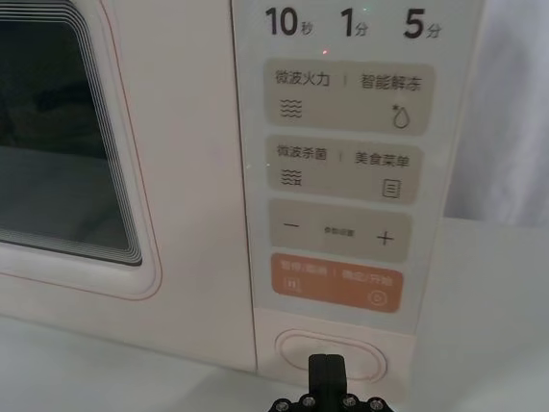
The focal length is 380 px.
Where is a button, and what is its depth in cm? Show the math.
Position in the image: (366, 363)
Opposite edges: (276, 344), (385, 366)
Size in the image = √((385 − 276)² + (366 − 344)²) = 111 px
Physical size ≈ 5.7 cm
Distance from the camera = focal length × physical size / size in the image = 380 × 5.7 / 111 = 19.5 cm
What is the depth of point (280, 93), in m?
0.134
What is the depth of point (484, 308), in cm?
29.0
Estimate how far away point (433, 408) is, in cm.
21.5
